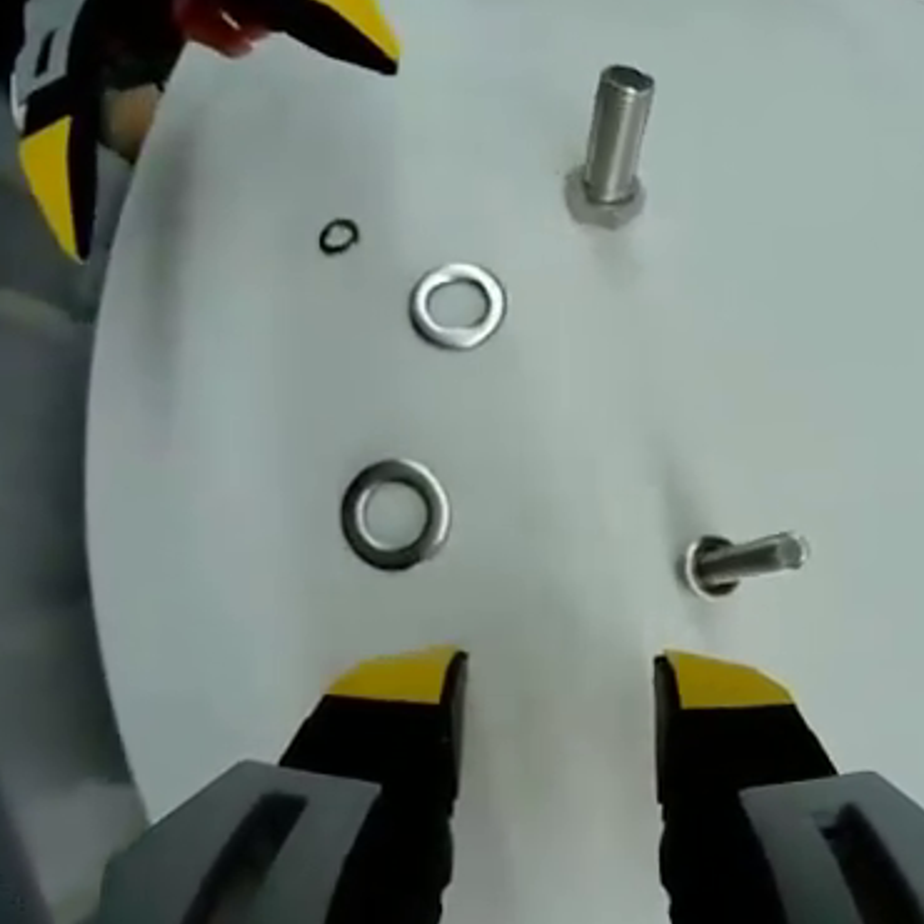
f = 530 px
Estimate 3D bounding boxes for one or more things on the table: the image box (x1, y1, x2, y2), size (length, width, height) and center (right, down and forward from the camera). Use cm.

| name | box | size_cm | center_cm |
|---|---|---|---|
| silver metal bolt | [682, 532, 809, 599] | [1.9, 1.5, 6.0] | [7.5, 2.9, 12.8] |
| silver metal bolt | [567, 65, 654, 227] | [2.8, 2.2, 6.6] | [5.3, -11.1, 16.3] |

